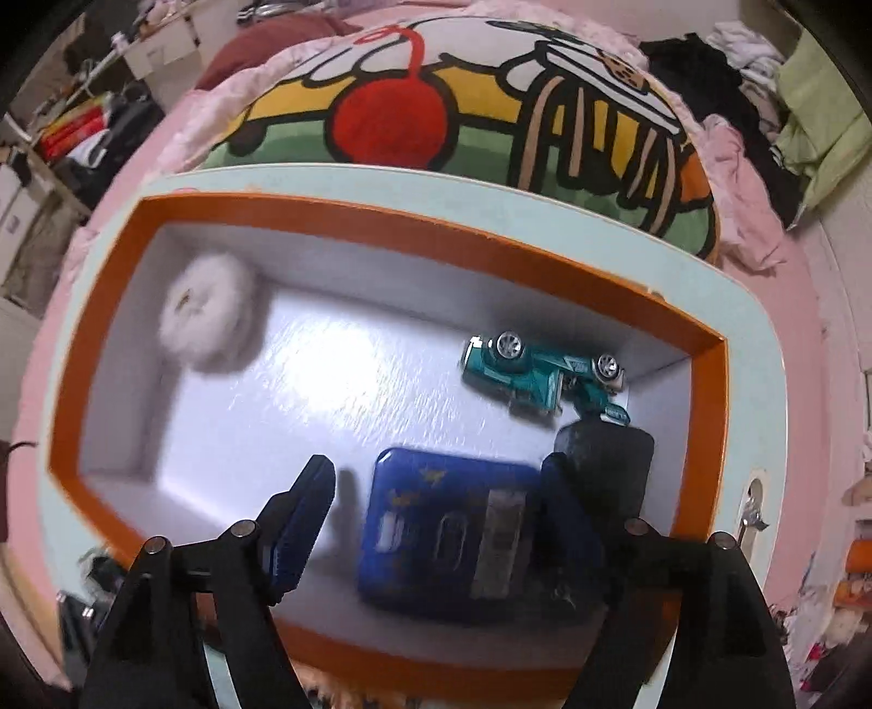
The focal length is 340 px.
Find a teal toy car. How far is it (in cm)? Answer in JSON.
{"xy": [534, 377], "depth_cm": 13.1}
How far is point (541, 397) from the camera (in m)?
0.129
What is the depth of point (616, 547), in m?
0.062
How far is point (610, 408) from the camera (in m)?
0.130
